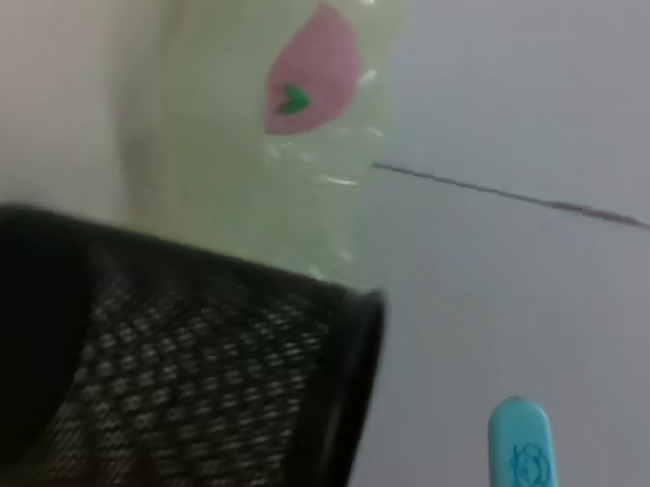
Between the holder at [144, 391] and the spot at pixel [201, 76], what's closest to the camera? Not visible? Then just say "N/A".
The holder at [144, 391]

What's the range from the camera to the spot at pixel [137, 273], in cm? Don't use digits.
Twenty centimetres

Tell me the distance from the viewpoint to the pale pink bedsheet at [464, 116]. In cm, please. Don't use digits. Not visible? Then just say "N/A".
N/A

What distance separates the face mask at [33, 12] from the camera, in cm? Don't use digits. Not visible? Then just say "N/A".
N/A

